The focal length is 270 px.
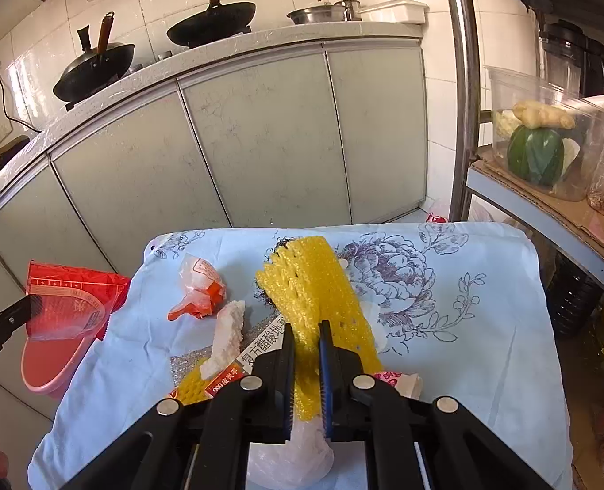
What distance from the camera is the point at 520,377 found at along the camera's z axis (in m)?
0.147

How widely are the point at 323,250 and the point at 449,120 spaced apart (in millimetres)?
913

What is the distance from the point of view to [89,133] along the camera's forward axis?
0.477 m

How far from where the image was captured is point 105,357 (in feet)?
0.802

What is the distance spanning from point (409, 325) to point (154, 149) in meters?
0.670

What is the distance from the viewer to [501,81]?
251mm

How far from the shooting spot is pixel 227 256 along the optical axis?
0.338 meters

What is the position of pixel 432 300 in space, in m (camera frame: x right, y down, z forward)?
(0.124, 0.052, 0.234)

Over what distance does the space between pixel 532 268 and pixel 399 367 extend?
180 millimetres

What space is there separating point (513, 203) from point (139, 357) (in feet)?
1.719

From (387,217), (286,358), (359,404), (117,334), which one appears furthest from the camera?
(387,217)

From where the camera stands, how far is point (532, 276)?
20.4cm

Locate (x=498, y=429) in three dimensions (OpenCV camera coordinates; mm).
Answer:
(145, 133, 125)

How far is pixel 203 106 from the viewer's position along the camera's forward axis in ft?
1.911

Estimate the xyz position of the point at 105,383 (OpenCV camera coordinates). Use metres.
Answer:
(-0.223, 0.152, 0.217)

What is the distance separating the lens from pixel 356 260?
289 mm

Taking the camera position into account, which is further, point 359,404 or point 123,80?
point 123,80

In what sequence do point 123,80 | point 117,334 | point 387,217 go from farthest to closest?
point 387,217 → point 123,80 → point 117,334

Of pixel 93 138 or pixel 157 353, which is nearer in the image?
pixel 157 353

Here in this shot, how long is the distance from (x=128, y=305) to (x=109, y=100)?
19.69 inches

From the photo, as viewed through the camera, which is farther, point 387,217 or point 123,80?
point 387,217

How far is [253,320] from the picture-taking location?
0.257 m

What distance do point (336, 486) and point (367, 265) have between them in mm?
214
